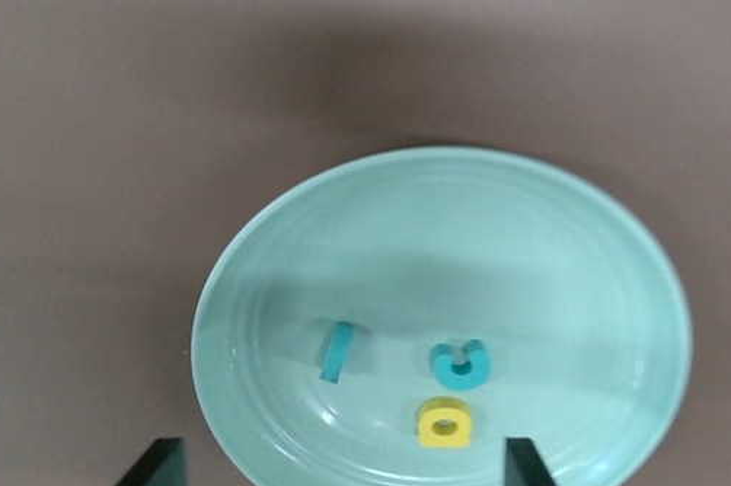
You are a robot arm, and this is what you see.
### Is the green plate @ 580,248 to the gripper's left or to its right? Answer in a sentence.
To grasp the green plate @ 580,248, the jaws have to slide right.

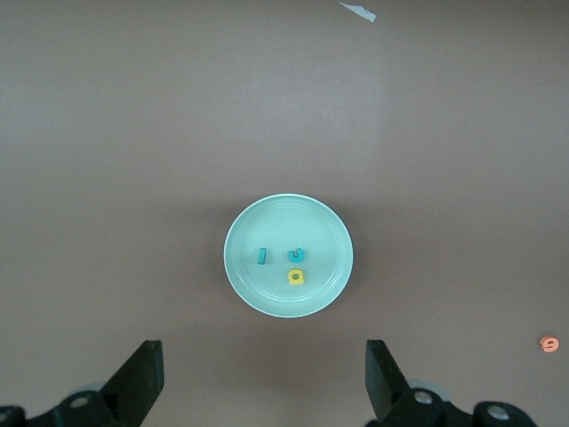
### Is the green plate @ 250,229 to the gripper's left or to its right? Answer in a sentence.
To grasp the green plate @ 250,229, the jaws have to slide left.

